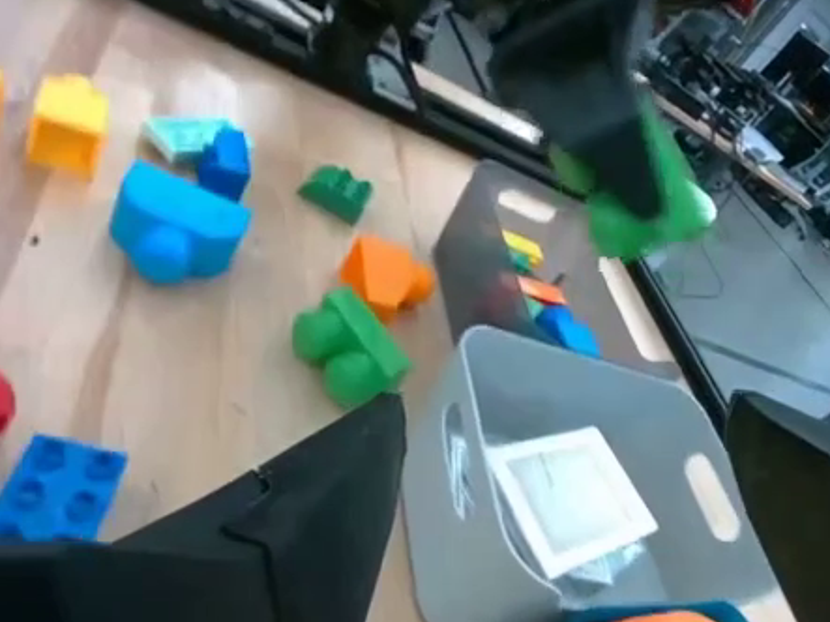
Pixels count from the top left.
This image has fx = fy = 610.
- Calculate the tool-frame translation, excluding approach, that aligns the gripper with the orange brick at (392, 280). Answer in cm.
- Left 8 centimeters, down 6 centimeters
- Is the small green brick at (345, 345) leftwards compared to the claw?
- Yes
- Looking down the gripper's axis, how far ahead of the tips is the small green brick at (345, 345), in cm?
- Approximately 21 centimeters
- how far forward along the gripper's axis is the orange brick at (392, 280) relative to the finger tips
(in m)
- Approximately 0.27 meters
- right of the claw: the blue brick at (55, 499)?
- No
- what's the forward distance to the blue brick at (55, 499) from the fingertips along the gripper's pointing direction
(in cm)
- Approximately 7 centimeters
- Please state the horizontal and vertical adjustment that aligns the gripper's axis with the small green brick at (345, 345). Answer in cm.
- Left 10 centimeters, down 8 centimeters
